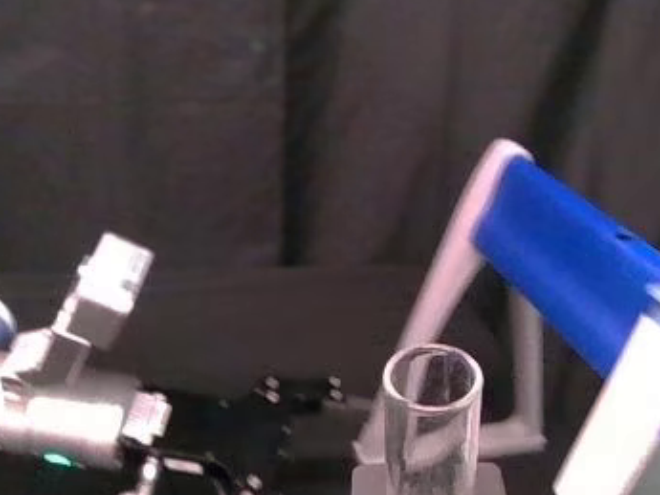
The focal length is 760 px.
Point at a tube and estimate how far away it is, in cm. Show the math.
Position in the image: (433, 383)
Edge pixels: (389, 492), (473, 492)
Span in the image = 473 - 389 = 84 px
Physical span ≈ 1.5 cm
Distance from the camera = focal length * physical span / span in the image = 760 * 1.5 / 84 = 13.6 cm
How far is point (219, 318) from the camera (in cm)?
79.5
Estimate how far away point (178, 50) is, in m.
0.774
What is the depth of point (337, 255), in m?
0.936
